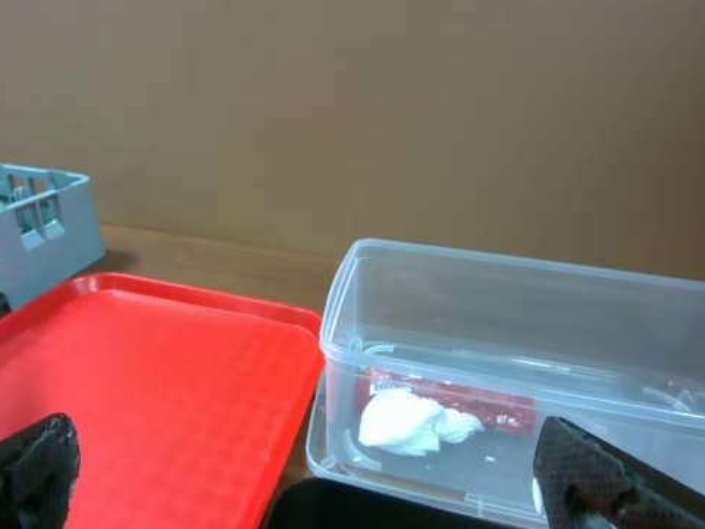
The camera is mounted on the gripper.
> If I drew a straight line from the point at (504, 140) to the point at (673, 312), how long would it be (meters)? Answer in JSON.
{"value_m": 0.248}
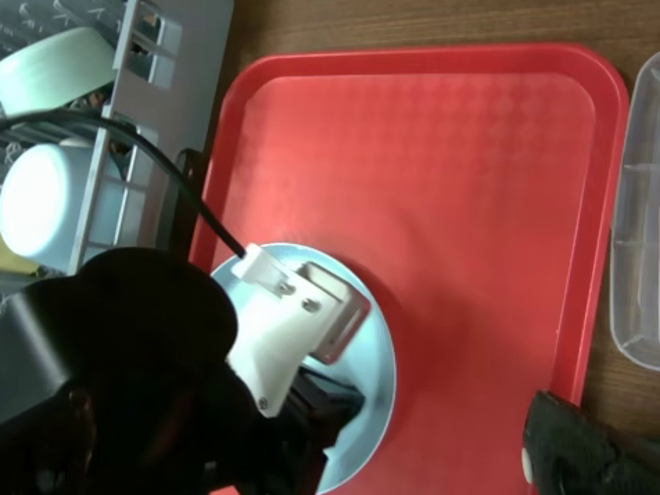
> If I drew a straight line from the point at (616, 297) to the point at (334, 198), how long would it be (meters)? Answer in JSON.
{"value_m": 0.195}
